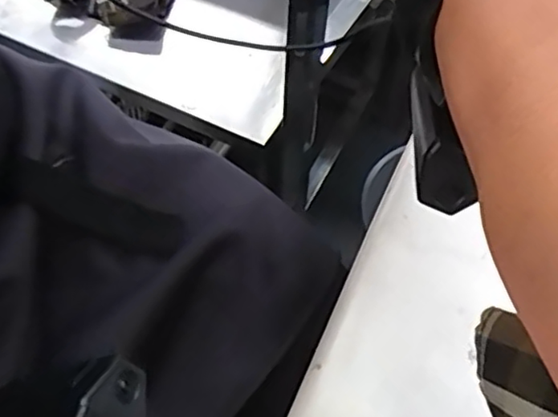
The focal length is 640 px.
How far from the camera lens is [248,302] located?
0.448m

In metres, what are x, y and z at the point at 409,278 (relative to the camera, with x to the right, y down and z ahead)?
(0.070, 0.037, 0.336)

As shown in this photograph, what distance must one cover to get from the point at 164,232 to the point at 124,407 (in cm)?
22.2

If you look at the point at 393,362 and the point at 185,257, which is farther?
the point at 185,257

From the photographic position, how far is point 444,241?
0.341 m

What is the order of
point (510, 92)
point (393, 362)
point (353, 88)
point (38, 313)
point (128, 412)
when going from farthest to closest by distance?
point (353, 88) → point (38, 313) → point (393, 362) → point (128, 412) → point (510, 92)

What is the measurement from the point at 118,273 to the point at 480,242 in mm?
252

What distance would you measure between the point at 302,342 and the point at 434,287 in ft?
0.470

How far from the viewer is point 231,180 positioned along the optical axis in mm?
493

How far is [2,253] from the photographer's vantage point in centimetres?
43.8

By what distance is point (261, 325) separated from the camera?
1.459 feet

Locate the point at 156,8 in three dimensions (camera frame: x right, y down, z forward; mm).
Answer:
(-161, -264, 844)

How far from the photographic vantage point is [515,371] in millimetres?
182

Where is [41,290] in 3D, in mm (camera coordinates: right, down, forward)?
(-156, 54, 445)

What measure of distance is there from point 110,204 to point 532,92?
1.174 feet

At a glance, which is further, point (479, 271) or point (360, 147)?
point (360, 147)

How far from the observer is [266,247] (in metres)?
0.462

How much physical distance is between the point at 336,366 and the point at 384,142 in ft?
3.528

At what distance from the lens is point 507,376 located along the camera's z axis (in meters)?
0.184

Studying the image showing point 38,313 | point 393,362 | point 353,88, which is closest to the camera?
point 393,362

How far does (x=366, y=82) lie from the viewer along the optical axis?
1.268 metres

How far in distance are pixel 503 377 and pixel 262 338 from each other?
270mm
